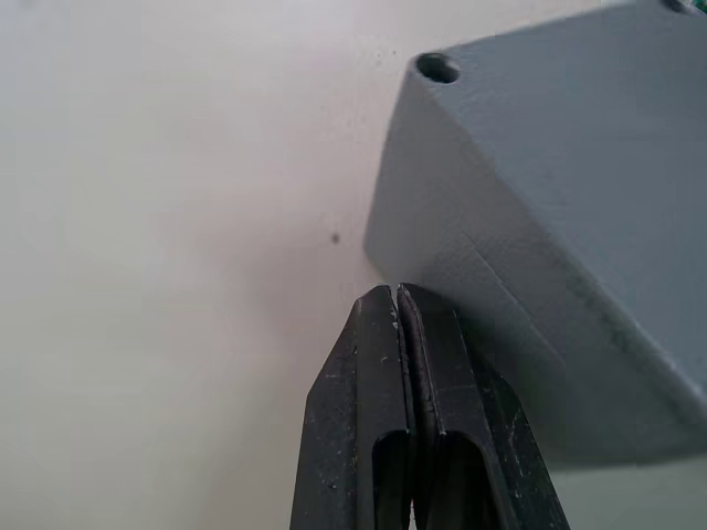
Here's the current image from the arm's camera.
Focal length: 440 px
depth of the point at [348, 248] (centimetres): 12.0
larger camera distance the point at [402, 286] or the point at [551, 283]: point at [402, 286]
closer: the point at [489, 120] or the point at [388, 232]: point at [489, 120]
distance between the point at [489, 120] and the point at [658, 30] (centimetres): 4.9
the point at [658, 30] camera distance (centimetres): 8.5
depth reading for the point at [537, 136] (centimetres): 6.8
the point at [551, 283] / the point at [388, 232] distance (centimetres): 3.9
